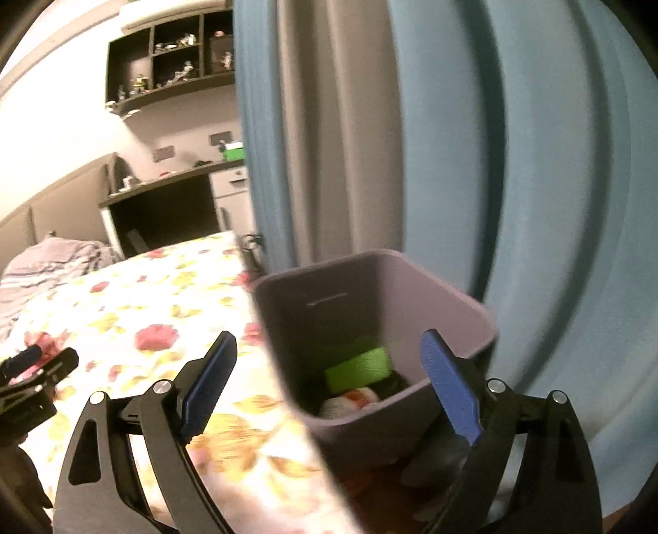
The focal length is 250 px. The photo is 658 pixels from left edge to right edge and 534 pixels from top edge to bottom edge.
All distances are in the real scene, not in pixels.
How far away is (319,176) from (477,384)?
443 millimetres

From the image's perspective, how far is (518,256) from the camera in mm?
183

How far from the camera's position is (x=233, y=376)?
0.244 metres

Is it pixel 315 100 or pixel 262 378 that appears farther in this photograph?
pixel 315 100

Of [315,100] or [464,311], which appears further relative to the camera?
[315,100]

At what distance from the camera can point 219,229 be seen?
142.2 cm

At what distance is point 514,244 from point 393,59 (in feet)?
0.943

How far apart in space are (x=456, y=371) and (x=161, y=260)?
0.649 meters

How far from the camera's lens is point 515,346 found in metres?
0.191

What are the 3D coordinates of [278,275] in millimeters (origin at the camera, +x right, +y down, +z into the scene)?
(-67, 9, 348)

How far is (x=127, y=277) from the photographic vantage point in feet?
1.549

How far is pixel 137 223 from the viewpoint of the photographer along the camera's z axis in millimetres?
1358

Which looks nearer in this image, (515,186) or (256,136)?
(515,186)

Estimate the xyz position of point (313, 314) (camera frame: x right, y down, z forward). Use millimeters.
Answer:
(-21, 70, 390)

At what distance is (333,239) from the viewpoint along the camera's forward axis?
50.2 centimetres

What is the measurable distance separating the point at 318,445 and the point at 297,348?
8.94 inches

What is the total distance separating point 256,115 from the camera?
30.31 inches

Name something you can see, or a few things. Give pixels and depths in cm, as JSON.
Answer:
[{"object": "purple bin", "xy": [415, 427], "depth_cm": 22.1}]
